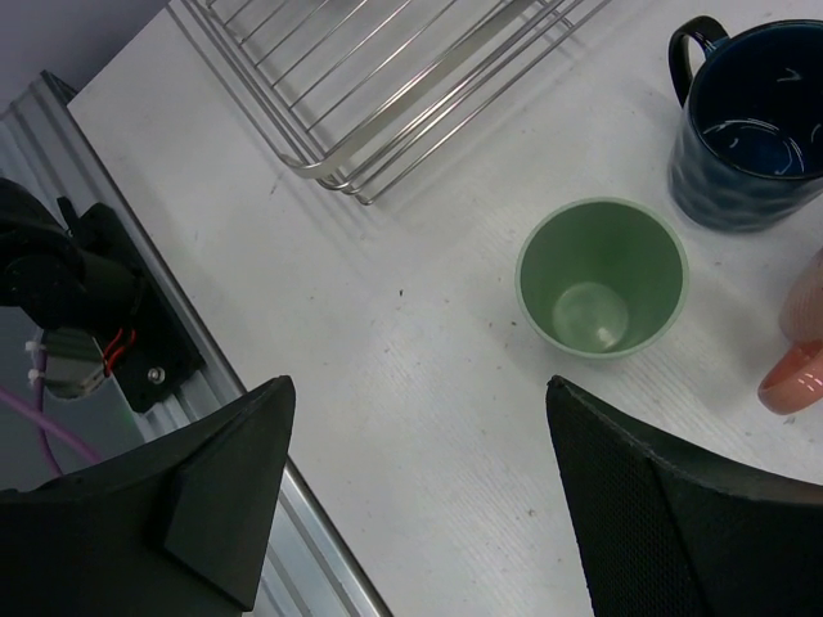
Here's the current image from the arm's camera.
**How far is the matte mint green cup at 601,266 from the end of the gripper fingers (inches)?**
approx. 8.0 in

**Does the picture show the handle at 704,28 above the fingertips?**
yes

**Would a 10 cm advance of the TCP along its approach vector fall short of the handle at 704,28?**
yes

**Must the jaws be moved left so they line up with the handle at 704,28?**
no

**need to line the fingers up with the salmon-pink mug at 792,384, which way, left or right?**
right

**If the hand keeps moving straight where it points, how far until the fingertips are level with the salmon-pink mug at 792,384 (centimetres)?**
approx. 4.0 cm

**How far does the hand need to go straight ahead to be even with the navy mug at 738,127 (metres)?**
approx. 0.220 m

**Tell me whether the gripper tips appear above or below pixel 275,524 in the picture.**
above

